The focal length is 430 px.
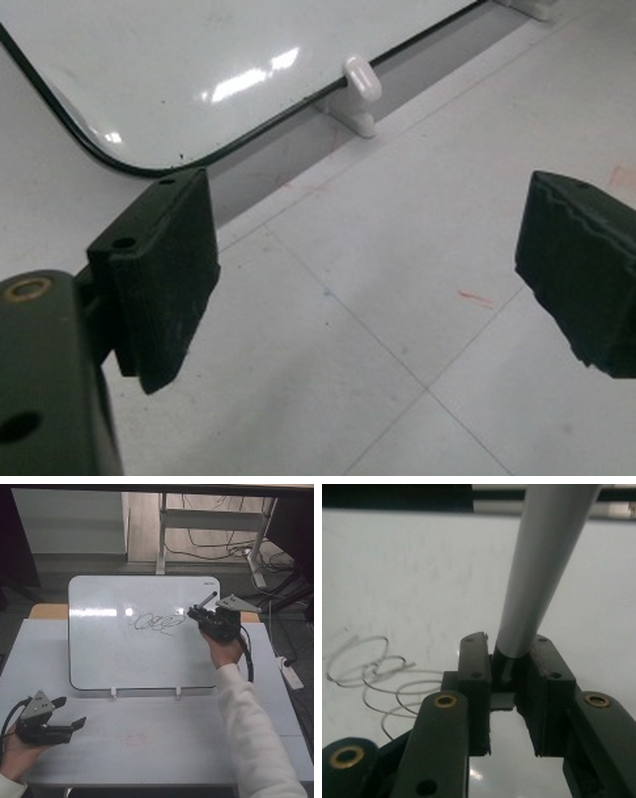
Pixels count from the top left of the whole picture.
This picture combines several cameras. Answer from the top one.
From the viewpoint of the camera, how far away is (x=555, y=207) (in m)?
0.090

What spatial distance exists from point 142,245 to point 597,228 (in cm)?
8.4

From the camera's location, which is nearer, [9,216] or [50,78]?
[50,78]

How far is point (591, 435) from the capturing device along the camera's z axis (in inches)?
5.40

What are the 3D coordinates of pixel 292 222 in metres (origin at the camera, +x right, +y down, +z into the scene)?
(-0.010, -0.006, 0.188)

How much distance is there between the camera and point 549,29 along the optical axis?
0.276 m

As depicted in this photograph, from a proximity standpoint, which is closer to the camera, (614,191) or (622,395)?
(622,395)

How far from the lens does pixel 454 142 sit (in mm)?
216

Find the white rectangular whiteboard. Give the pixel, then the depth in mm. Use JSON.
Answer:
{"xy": [167, 68], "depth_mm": 161}

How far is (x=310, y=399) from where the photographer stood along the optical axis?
14.6 cm

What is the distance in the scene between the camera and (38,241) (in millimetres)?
185

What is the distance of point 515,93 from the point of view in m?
0.238

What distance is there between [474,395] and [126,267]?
122mm

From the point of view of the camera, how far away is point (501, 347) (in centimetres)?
15.5

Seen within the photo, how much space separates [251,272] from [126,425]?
2.63 inches

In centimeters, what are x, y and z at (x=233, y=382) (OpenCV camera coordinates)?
(-2.9, 4.9, 15.0)

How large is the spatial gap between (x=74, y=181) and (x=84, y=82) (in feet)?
0.223

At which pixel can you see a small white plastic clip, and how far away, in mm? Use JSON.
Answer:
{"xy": [362, 84], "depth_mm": 191}

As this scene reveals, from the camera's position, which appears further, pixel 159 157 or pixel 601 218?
pixel 159 157
